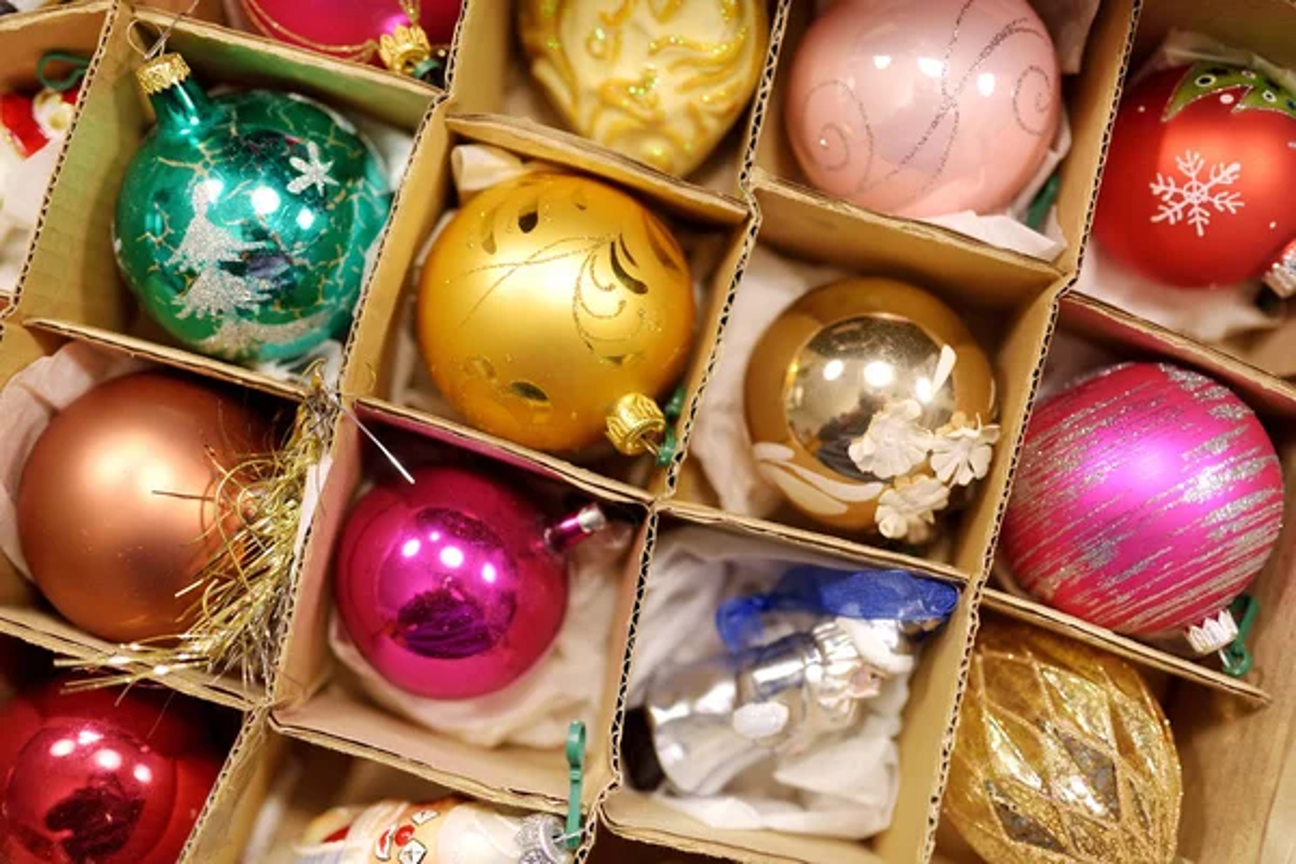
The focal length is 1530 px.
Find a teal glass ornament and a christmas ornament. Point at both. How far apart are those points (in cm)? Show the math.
Teal glass ornament: at (247, 219), depth ≈ 36.9 cm
Christmas ornament: at (780, 675), depth ≈ 38.7 cm
Difference in the image plane ≈ 17.2 cm
Depth difference = 38.7 − 36.9 = 1.8 cm
Straight-line distance = √(difference in the image plane² + depth difference²) = √(17.2² + 1.8²) = 17.3 cm
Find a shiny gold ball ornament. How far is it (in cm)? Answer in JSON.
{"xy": [558, 314], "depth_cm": 36.2}
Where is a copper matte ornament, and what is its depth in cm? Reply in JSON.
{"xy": [130, 500], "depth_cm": 36.4}
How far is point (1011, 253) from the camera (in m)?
0.385
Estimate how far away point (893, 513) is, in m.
0.381
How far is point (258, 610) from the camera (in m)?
0.374
